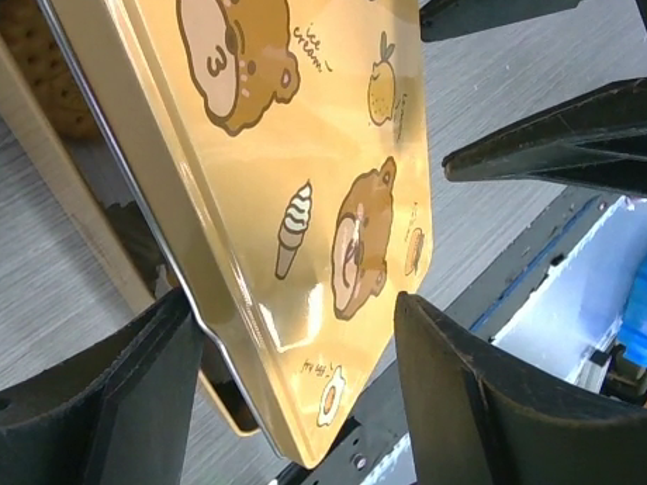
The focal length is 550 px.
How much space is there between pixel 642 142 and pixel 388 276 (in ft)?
0.30

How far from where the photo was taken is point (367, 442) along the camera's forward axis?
1.363 feet

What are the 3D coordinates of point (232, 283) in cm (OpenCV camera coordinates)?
(-2.0, 0.9, 12.4)

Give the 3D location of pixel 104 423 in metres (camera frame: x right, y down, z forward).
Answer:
(-0.030, 0.025, 0.075)

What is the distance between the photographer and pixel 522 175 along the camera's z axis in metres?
0.18

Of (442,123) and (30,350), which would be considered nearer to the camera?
(30,350)

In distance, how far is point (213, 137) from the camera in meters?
0.11

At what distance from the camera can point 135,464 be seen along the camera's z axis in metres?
0.09

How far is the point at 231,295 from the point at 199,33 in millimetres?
57

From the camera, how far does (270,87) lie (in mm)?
119

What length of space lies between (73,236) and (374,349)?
0.376ft

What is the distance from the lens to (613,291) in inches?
34.11

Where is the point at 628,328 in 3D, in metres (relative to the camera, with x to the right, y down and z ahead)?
(0.556, 0.157, 1.019)

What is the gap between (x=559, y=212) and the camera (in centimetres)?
52.7

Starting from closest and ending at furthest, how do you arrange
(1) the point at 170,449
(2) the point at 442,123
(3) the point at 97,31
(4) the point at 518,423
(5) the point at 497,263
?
1. (4) the point at 518,423
2. (3) the point at 97,31
3. (1) the point at 170,449
4. (2) the point at 442,123
5. (5) the point at 497,263

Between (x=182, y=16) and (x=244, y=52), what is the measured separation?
1.7 cm

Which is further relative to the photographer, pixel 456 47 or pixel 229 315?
pixel 456 47

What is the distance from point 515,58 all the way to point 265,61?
0.27m

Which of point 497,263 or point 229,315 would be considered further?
point 497,263

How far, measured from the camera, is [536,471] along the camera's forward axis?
2.43 inches

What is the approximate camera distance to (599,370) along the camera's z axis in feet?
3.14

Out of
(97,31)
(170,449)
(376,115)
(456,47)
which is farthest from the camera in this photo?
(456,47)

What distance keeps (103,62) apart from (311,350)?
0.10m
